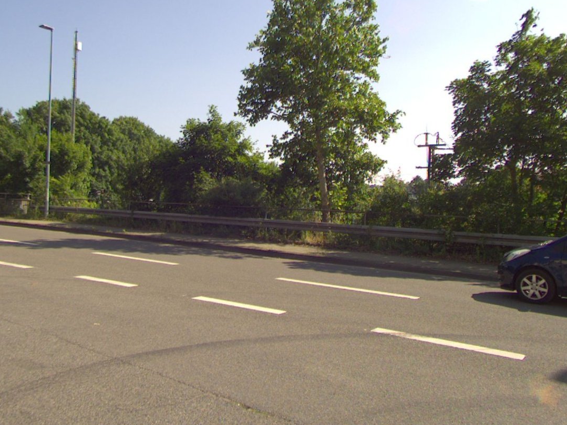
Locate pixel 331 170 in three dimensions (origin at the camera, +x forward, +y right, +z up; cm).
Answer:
(2325, 205, 178)

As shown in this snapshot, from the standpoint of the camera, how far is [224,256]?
49.5ft

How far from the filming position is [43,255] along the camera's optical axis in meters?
12.5

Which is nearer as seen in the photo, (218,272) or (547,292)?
(547,292)

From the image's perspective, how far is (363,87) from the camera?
20.4 metres

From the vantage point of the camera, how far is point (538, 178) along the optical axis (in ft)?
50.9

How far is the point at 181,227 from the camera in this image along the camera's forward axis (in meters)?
21.7

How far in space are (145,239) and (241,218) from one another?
3844mm

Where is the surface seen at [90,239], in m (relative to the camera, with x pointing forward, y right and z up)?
(18.51, -7.07, -0.96)

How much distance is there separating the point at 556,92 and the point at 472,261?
507 centimetres

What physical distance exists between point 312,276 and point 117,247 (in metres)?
7.27

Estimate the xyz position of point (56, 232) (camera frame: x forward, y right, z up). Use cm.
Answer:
(2121, -963, -83)

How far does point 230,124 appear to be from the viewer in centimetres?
2378

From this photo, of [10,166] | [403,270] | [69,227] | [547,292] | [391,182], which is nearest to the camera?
[547,292]

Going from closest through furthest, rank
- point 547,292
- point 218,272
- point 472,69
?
point 547,292 < point 218,272 < point 472,69

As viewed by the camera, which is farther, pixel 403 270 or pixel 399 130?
pixel 399 130

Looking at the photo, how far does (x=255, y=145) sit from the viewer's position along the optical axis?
24850 mm

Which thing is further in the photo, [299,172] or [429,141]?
[429,141]

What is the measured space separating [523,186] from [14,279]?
15.3 meters

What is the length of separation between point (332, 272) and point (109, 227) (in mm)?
13805

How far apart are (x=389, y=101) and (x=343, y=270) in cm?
749

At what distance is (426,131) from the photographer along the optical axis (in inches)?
1685

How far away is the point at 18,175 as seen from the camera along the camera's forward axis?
95.0ft
